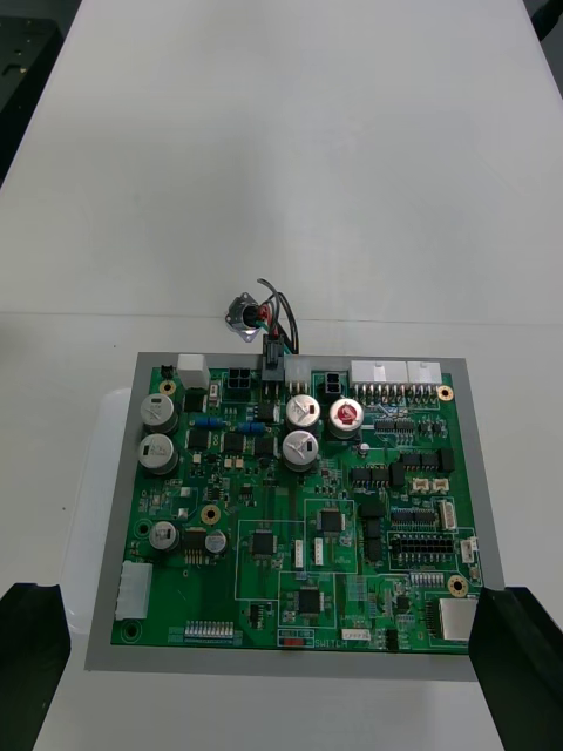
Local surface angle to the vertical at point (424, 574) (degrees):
87
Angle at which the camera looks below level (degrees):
62
